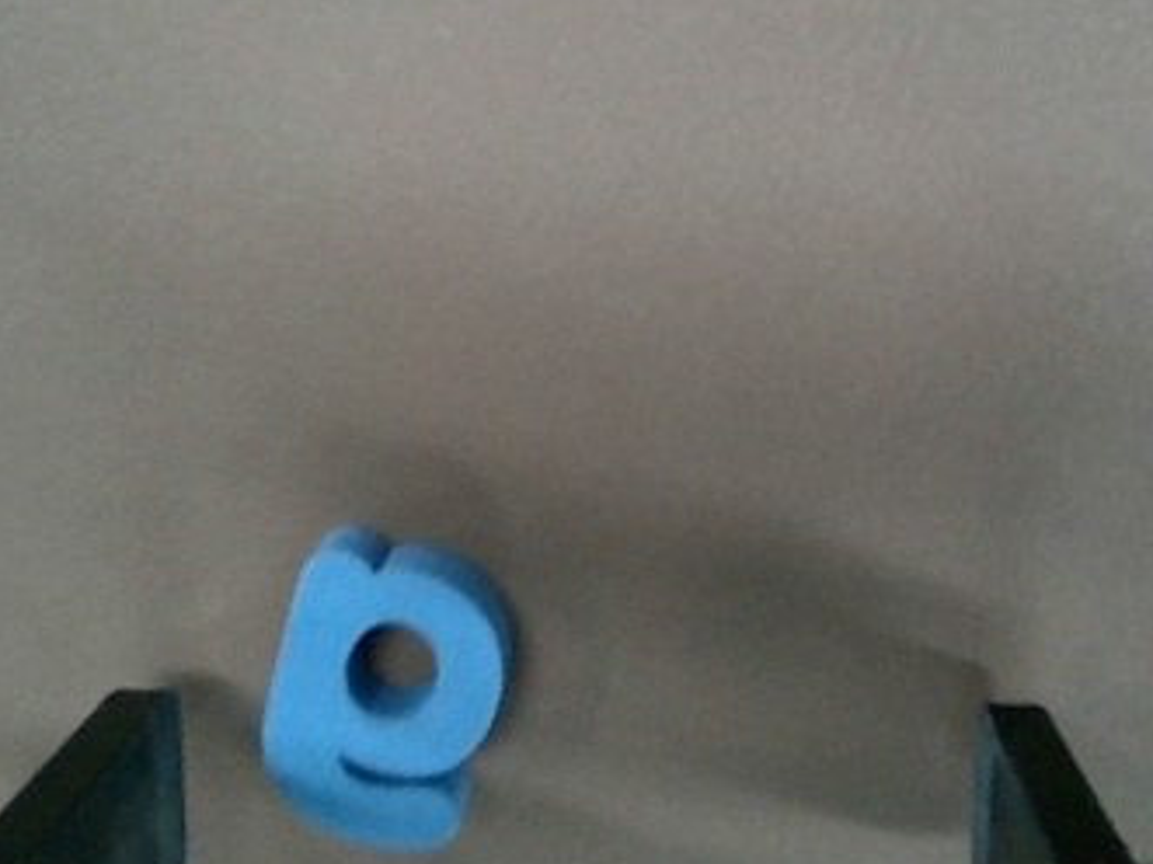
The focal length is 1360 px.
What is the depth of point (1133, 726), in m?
0.149
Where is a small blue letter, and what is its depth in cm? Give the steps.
Position in the image: (370, 754)
Endpoints: (348, 837), (424, 547)
Apparent span = √((424 − 348)² + (837 − 547)²) = 300 px
Physical span ≈ 3.3 cm
Depth = focal length × physical span ÷ apparent span = 1360 × 3.3 ÷ 300 = 15.0 cm
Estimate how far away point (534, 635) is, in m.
0.148
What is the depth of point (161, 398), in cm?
14.4
